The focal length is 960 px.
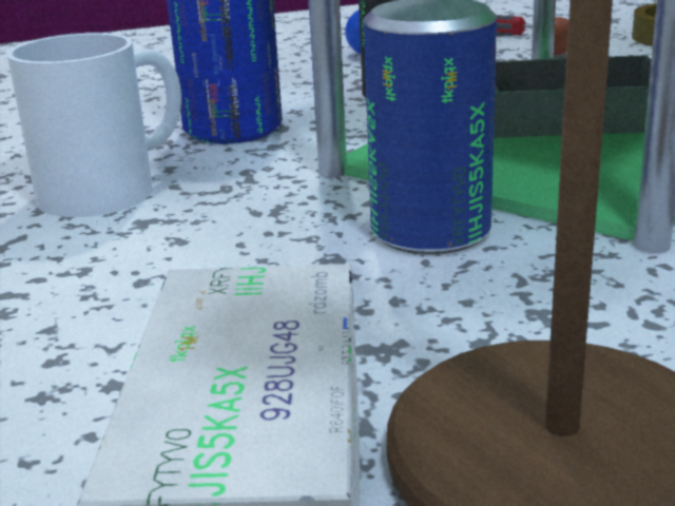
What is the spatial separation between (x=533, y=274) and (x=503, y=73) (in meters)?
0.263

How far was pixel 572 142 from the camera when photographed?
29.1 cm

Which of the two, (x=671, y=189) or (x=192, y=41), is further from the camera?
(x=192, y=41)

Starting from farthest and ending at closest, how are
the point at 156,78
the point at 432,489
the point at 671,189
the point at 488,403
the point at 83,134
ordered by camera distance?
1. the point at 156,78
2. the point at 83,134
3. the point at 671,189
4. the point at 488,403
5. the point at 432,489

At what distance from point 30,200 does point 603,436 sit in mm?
401

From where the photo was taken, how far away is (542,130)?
63.6 centimetres

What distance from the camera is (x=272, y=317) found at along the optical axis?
0.299 meters

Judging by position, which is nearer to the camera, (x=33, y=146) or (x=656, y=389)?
(x=656, y=389)

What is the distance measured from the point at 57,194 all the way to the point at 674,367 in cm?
35.9

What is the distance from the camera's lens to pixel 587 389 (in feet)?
1.187

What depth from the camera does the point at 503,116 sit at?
63.3cm

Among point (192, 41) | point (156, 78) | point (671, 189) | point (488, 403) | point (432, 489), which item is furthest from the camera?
point (156, 78)

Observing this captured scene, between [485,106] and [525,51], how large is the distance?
0.427 meters

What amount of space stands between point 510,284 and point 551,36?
1.323 feet

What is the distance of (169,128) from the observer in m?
0.624

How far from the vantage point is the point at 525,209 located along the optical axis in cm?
53.9

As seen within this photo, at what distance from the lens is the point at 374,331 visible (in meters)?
0.435

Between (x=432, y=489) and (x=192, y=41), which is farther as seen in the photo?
(x=192, y=41)

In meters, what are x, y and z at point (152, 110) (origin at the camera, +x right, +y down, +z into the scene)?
(-0.147, -0.114, 0.764)

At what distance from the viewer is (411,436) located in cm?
34.0

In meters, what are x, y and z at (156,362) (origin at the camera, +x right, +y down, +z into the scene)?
(-0.053, 0.032, 0.279)

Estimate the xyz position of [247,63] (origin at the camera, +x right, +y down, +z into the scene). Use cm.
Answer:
(-6.1, -12.9, 65.4)

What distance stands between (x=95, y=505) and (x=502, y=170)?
1.341 ft
